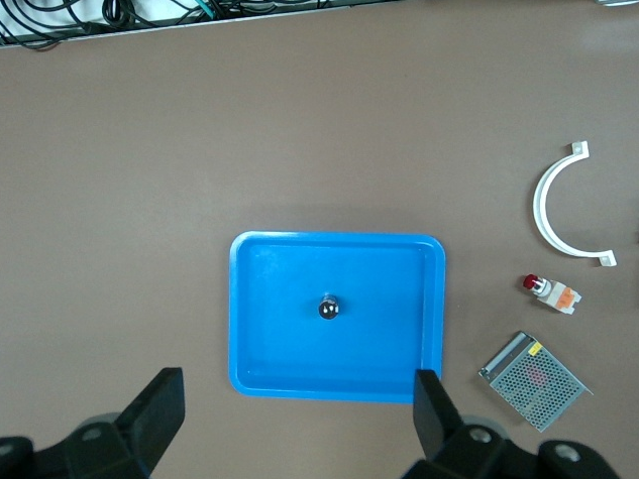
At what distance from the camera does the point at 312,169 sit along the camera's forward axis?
63.5cm

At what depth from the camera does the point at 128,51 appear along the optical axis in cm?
64.7

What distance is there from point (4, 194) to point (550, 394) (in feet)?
3.10

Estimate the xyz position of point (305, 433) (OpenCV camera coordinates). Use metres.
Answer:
(-0.024, 0.323, 0.646)

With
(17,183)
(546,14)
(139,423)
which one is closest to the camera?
(139,423)

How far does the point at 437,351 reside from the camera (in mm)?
603

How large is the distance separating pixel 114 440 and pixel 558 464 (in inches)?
4.36

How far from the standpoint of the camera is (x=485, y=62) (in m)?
0.62

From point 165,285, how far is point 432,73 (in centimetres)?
55.7

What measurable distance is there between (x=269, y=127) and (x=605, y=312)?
61.6 cm

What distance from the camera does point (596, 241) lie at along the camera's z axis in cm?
61.3

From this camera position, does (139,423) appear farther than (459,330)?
No

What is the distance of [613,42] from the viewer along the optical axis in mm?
605

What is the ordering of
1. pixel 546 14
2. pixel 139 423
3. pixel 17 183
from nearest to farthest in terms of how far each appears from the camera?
1. pixel 139 423
2. pixel 546 14
3. pixel 17 183

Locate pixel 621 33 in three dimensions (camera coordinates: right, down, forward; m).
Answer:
(0.469, -0.320, 0.604)

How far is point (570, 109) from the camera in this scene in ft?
2.00

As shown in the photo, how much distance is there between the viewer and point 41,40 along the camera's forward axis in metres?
0.66

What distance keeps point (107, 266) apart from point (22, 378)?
248 mm

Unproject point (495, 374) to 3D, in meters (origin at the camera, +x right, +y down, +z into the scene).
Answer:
(0.273, 0.211, 0.600)

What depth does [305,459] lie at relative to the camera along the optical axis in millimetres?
647

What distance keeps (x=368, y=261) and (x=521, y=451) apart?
1.730 ft
